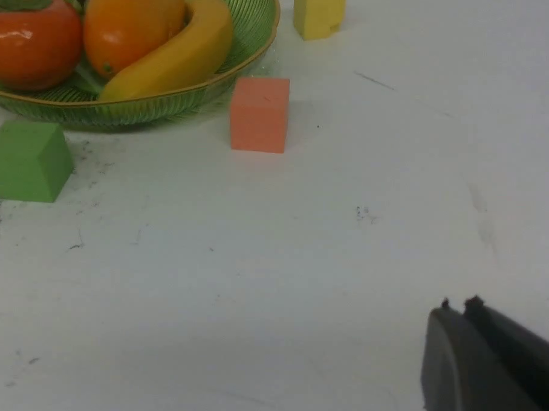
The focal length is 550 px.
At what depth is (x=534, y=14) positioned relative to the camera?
1.756ft

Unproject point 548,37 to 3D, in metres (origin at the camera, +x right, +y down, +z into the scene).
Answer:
(0.240, -0.148, 0.500)

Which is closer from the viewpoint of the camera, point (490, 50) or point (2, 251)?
point (2, 251)

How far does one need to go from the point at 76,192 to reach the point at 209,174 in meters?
0.082

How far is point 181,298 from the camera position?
273 millimetres

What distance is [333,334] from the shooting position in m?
0.261

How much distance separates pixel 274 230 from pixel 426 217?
8.9cm

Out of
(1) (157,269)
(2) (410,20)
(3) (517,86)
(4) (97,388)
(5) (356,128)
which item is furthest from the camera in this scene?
(2) (410,20)

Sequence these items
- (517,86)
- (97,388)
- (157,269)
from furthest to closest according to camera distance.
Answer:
(517,86) > (157,269) > (97,388)

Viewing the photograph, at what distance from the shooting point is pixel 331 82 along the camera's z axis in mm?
434

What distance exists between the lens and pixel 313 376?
24.4cm

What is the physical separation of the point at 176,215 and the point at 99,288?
0.210ft

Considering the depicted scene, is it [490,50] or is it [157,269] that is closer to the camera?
[157,269]

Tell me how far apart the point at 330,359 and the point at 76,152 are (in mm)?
217

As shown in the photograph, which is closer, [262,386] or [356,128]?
[262,386]

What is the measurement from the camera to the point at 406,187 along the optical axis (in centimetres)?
34.1

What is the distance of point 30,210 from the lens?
31.7cm

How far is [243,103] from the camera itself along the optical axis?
343 mm

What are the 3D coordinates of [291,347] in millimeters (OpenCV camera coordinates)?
(8, 66, 254)

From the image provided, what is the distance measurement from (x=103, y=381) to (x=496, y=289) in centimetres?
19.7

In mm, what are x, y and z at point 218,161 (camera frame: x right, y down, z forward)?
(-36, -29, 356)

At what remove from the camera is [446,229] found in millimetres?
316

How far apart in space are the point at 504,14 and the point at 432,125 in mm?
216
